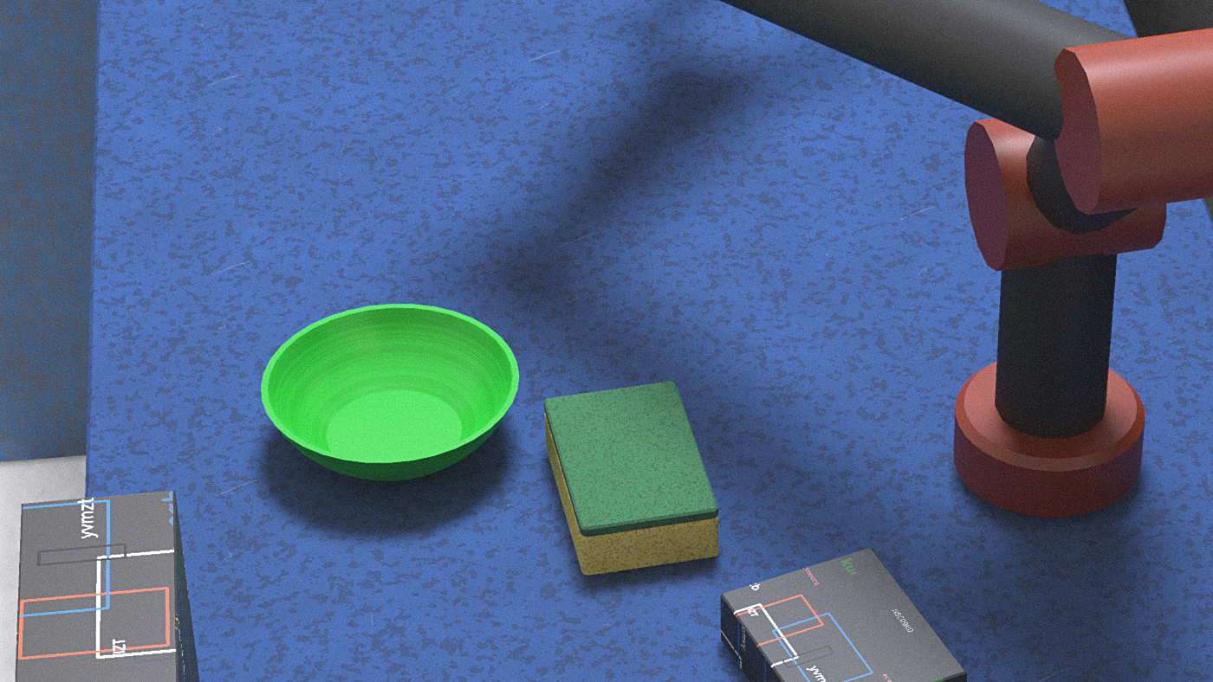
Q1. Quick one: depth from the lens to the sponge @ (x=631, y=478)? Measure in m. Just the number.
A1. 1.61

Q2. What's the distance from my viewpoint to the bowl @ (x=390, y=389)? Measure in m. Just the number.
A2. 1.70

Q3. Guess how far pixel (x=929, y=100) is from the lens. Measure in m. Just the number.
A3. 1.90

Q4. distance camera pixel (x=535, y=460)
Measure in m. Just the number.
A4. 1.67

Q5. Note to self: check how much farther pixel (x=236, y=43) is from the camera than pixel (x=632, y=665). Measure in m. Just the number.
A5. 0.41

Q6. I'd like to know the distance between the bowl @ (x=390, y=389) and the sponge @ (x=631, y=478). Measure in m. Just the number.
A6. 0.15

